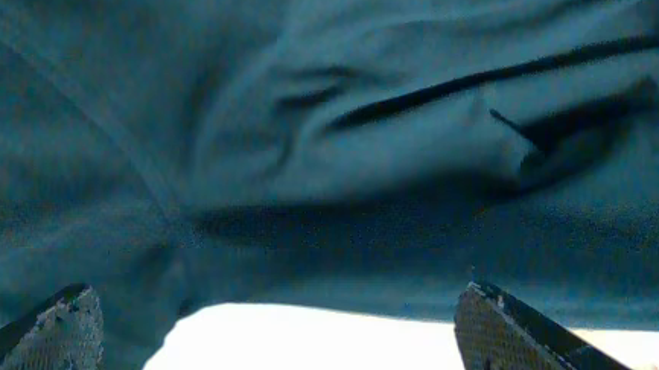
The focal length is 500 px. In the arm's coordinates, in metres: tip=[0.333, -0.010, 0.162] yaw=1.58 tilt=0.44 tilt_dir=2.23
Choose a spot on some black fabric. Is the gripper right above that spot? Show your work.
Black fabric: at (332, 84)
Spot straight below the gripper: (159, 136)
Gap right in the image ~ 0.097 m
Gap up in the image ~ 0.024 m
Image right, in the arm's axes = (cos(yaw), sin(yaw)) = (cos(1.58), sin(1.58)) = (-0.009, 1.000)
Image up, in the arm's axes = (-sin(yaw), cos(yaw)) = (-1.000, -0.009)
Move = gap right * image right + gap up * image up = 0.097 * (-0.009, 1.000) + 0.024 * (-1.000, -0.009) = (-0.025, 0.097) m
Target = tip + move = (0.333, -0.010) + (-0.025, 0.097) = (0.308, 0.087) m
Length of the move = sqrt((-0.025)**2 + 0.097**2) = 0.100 m
Lined up (within 0.02 m)? 0.100 >= 0.02, so no
